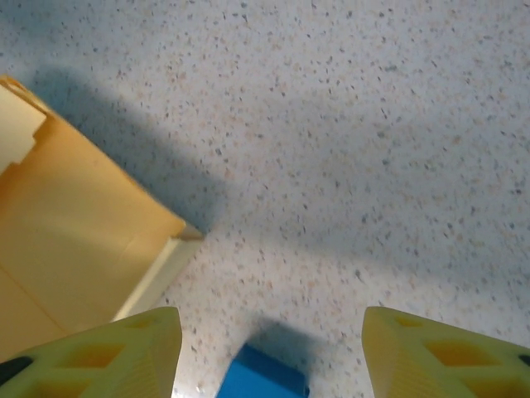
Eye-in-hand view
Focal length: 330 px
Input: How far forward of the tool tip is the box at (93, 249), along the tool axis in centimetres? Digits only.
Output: 10.1
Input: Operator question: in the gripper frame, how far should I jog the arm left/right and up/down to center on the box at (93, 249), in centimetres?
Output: left 11.1, down 4.4
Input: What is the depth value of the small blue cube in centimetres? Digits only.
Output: 15.3
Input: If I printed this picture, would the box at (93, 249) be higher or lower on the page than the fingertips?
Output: higher
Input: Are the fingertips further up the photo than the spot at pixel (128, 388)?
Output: yes
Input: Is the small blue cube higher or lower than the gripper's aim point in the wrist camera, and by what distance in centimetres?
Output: down 6.9
